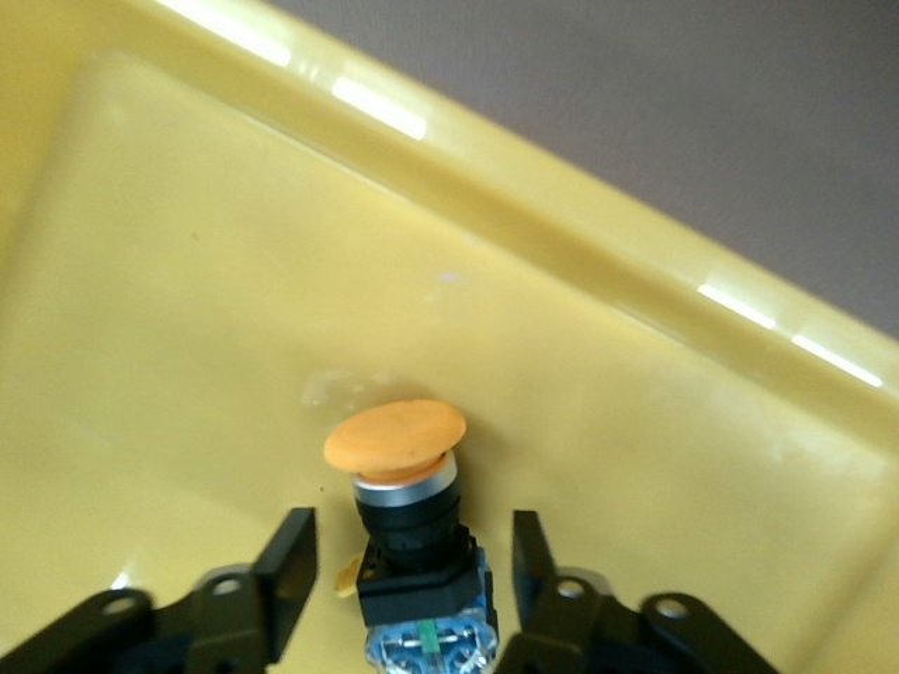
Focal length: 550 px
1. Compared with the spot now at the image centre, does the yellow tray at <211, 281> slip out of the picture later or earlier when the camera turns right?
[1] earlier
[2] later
[1]
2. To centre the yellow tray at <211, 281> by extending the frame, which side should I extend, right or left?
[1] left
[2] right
[1]
